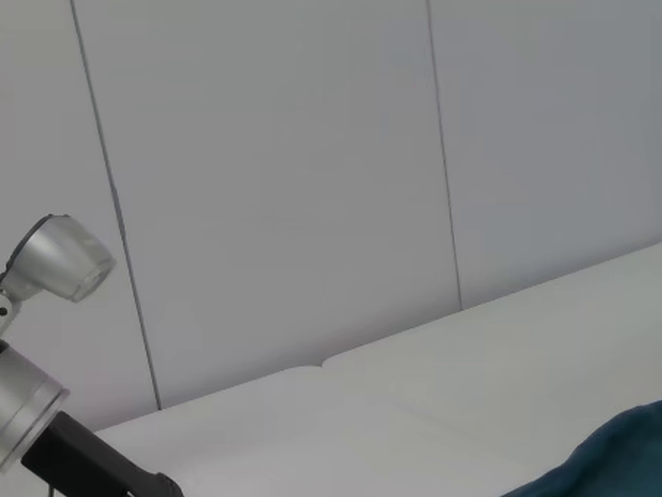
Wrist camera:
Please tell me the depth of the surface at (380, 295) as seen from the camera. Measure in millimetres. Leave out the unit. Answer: 1007
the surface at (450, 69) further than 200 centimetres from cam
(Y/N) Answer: N
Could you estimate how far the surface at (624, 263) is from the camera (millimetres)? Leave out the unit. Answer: 1179
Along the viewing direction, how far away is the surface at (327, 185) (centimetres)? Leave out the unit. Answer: 94.3
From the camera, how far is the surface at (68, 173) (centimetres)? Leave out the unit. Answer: 79.8
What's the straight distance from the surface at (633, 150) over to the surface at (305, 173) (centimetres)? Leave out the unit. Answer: 49.8
